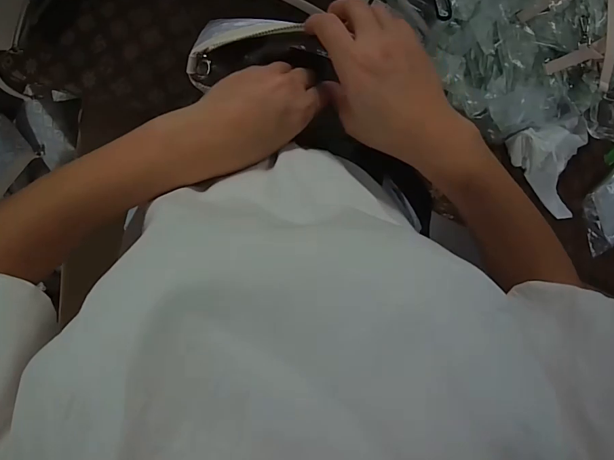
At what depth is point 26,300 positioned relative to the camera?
0.203m

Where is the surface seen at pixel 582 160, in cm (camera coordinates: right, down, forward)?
(41.7, -10.1, 52.1)

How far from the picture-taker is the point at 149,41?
429 mm

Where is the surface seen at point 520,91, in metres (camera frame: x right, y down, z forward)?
(0.269, -0.168, 0.449)

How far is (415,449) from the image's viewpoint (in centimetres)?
14.4

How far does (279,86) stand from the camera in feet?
0.880

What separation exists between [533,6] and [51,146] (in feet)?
3.263

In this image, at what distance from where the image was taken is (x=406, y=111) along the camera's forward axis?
25.4 centimetres

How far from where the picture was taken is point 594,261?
1.948 feet

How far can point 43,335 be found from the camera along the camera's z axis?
0.620 feet

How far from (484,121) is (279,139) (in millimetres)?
344

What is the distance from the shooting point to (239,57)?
31.3 cm

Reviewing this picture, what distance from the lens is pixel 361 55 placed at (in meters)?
0.253

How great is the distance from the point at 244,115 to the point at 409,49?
124mm

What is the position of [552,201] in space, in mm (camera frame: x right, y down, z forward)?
(366, -40, 542)
